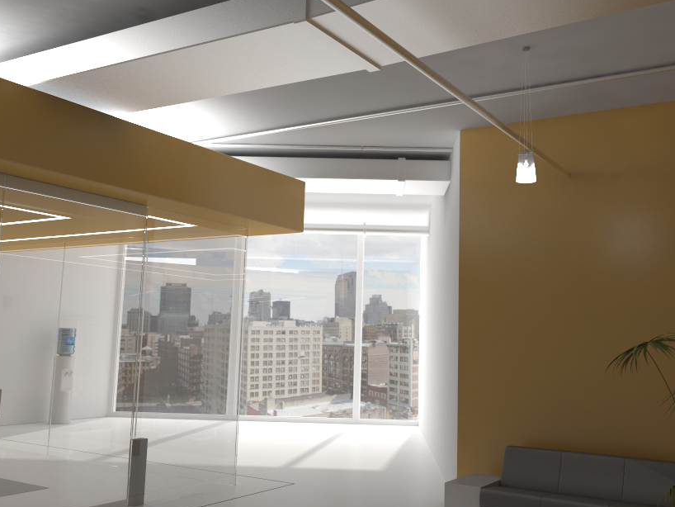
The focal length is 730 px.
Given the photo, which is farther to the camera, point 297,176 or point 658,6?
point 297,176

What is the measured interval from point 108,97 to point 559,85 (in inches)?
174

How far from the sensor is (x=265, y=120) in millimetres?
9021

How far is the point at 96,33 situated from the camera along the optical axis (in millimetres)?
6579

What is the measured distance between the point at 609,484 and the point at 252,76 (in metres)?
5.21

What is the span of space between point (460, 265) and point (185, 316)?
336 cm

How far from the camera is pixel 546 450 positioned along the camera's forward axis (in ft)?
25.4

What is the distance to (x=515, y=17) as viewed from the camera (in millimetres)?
4911

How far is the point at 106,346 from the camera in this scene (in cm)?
776

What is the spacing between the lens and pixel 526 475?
25.2 ft

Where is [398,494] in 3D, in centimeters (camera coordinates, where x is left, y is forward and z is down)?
(-75, 902, 295)

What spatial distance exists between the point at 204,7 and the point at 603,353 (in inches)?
212

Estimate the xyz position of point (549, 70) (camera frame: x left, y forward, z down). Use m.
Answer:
(-2.06, 7.04, -1.78)

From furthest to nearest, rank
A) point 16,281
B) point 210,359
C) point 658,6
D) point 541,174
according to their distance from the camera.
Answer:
point 210,359 > point 541,174 > point 16,281 > point 658,6

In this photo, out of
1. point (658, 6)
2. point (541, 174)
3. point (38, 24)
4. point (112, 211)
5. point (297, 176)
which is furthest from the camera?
point (297, 176)

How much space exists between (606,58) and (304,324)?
11354 millimetres

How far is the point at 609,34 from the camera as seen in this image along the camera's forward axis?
6.17 metres

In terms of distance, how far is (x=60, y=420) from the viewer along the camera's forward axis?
7270mm

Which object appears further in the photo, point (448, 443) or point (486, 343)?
point (448, 443)

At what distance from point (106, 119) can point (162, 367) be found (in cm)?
286

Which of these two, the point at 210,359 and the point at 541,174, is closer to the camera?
the point at 541,174

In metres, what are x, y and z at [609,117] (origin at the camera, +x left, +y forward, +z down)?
(-3.05, 8.11, -1.53)

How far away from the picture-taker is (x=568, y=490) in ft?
24.2
